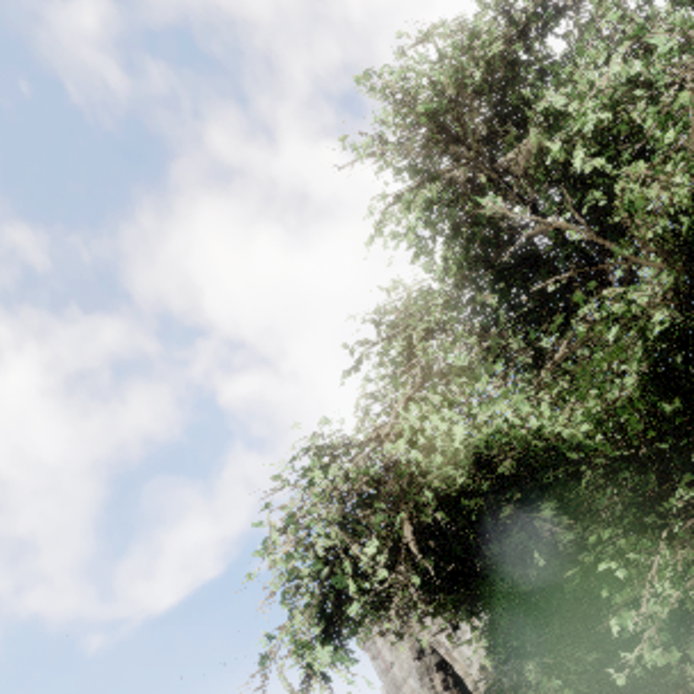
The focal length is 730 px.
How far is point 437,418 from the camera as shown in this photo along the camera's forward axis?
3.85 m

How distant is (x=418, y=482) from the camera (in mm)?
4632

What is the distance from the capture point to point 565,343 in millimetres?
5586

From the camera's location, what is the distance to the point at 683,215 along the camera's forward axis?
380cm

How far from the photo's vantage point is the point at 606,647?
5602 mm

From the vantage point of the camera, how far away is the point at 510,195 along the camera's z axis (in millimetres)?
6224

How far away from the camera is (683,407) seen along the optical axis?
3763 millimetres

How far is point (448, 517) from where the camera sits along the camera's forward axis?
504 centimetres

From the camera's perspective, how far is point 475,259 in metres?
6.52
